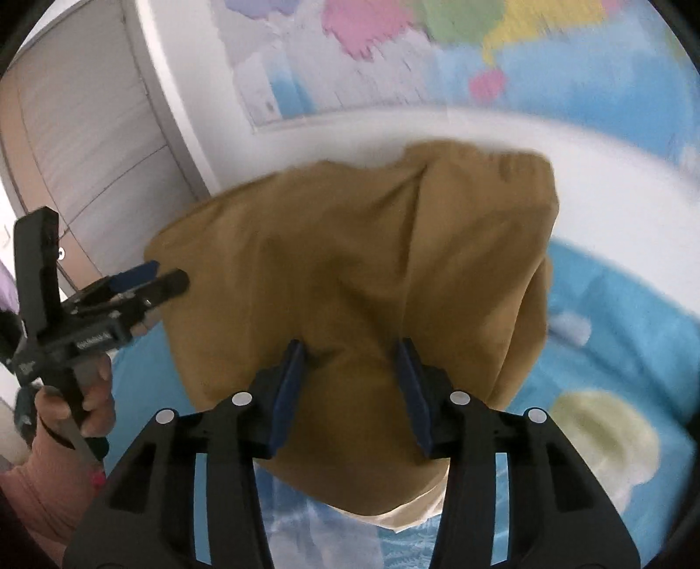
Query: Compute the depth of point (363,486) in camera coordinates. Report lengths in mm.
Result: Looking through the camera, point (363,486) is about 82 millimetres away.
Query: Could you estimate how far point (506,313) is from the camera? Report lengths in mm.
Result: Point (506,313) is at a depth of 90 millimetres.
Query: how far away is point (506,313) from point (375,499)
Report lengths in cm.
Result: distance from point (375,499) to point (506,313) is roughly 8.7 centimetres
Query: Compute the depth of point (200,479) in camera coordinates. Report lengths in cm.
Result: Along the camera's viewing axis, point (200,479) is 15.1 centimetres out.
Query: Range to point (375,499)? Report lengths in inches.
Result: The depth of point (375,499) is 3.1 inches.
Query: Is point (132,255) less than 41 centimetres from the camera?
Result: no
